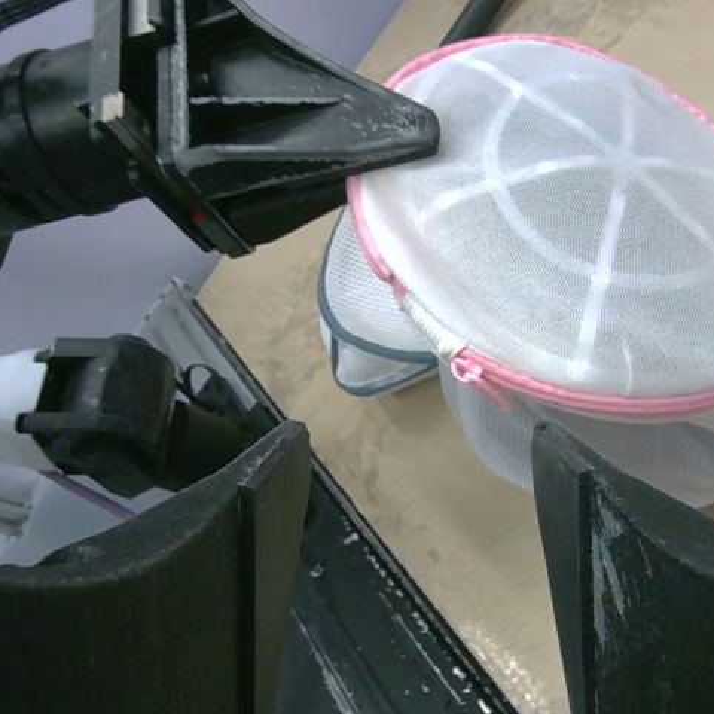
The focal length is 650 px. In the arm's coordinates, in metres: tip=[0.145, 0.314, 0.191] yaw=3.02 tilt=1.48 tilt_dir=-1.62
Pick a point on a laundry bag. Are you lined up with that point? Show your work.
Laundry bag: at (583, 252)
Where the gripper would land if it went straight down: (686, 586)
Offset right in the image ≈ 0.031 m (as if seen from straight overhead; perspective puts the point's pixel left of the landing spot)
Offset up in the image ≈ 0.068 m
Image right, in the arm's axes = (cos(yaw), sin(yaw)) = (cos(3.02), sin(3.02)) = (-0.993, 0.121)
Image up, in the arm's axes = (-sin(yaw), cos(yaw)) = (-0.121, -0.993)
Move = offset right * image right + offset up * image up = 0.031 * (-0.993, 0.121) + 0.068 * (-0.121, -0.993) = (-0.039, -0.064) m
New position = tip + move = (0.145, 0.314) + (-0.039, -0.064) = (0.106, 0.250) m
Distance to move = sqrt((-0.039)^2 + (-0.064)^2) = 0.075 m
Lined up (within 0.02 m)? 0.075 >= 0.02, so no
